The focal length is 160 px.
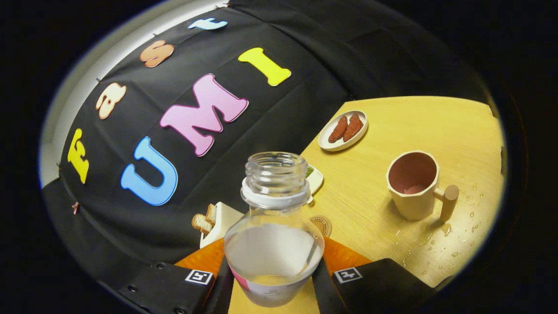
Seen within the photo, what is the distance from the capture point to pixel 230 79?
65.8 cm

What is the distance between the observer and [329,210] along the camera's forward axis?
1.129ft

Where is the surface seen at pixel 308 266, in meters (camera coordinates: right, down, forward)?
(0.017, 0.068, 0.066)

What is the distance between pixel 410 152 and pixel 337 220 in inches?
8.63

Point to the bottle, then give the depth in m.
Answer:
(274, 231), 0.075 m

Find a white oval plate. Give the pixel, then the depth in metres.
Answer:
(344, 131), 0.538 metres

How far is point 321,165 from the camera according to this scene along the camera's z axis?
517 mm

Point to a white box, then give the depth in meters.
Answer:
(219, 223), 0.337 meters

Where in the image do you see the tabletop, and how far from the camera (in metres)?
(397, 133), 0.351 metres

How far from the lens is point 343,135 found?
0.522 meters

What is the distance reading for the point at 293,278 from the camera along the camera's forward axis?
6.2 cm

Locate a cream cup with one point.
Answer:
(415, 184)

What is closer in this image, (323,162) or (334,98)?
(323,162)

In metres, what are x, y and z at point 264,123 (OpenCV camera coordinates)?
(-0.068, -0.180, 0.723)

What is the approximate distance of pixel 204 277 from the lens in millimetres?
51

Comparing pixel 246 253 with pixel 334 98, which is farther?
pixel 334 98

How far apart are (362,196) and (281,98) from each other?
63.4cm

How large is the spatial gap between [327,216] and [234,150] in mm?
510

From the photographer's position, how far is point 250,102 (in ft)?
2.285

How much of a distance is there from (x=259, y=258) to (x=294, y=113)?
0.774m

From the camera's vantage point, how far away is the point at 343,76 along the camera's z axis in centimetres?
83.5
